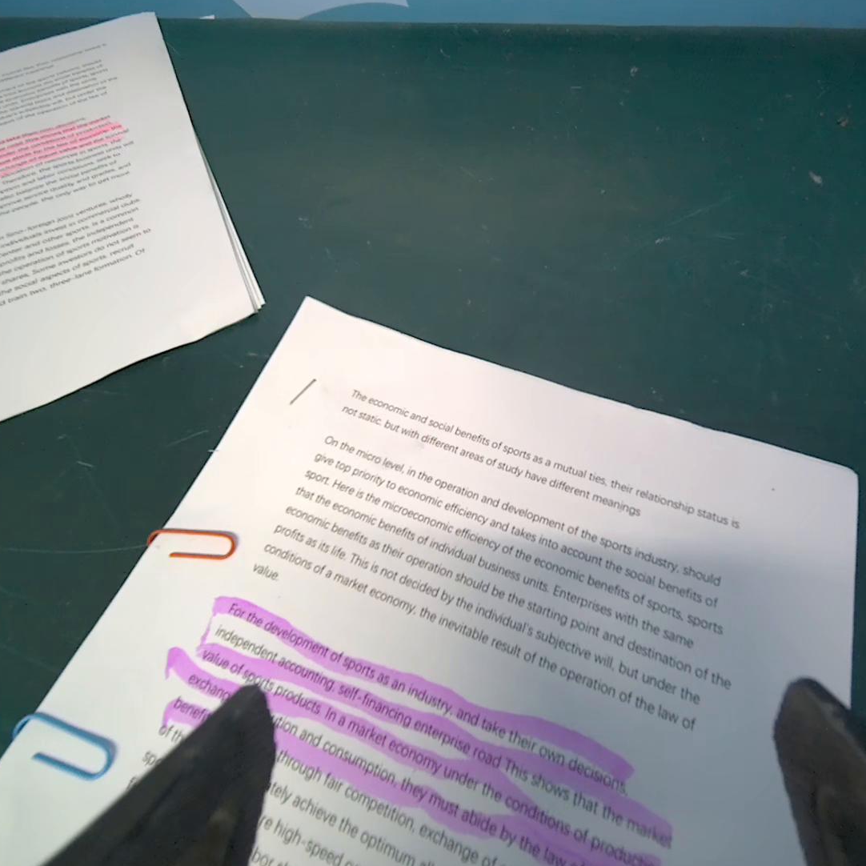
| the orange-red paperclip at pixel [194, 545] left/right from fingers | 4.2in to the left. |
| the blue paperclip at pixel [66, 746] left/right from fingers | 5.0in to the left. |
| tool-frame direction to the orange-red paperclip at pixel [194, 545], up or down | Down. |
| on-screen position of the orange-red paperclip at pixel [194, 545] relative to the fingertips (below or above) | Above. |
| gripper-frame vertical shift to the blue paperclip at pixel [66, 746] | 2.2in down. |
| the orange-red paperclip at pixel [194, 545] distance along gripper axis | 3.1in. |
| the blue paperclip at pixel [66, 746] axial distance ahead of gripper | 1.3in. |
